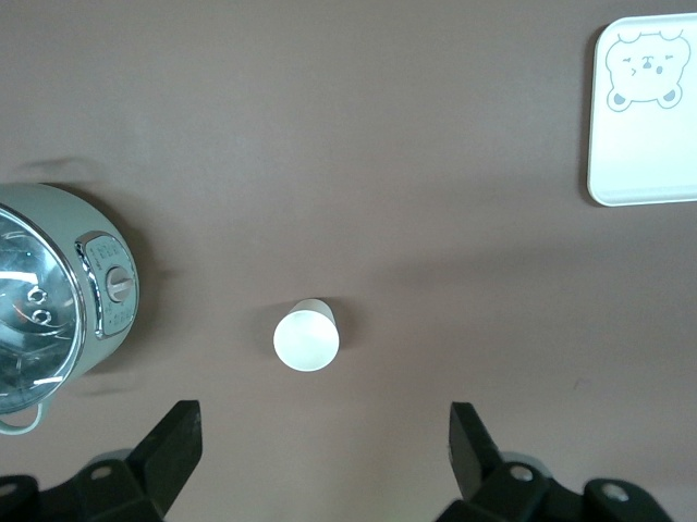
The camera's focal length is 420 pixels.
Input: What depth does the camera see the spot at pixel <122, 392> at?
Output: 599 millimeters
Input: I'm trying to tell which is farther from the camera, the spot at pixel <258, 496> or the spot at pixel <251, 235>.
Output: the spot at pixel <258, 496>
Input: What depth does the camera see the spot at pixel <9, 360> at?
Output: 496 millimeters
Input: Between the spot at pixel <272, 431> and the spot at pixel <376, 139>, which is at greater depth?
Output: the spot at pixel <272, 431>
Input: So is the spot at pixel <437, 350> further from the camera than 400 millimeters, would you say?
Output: yes
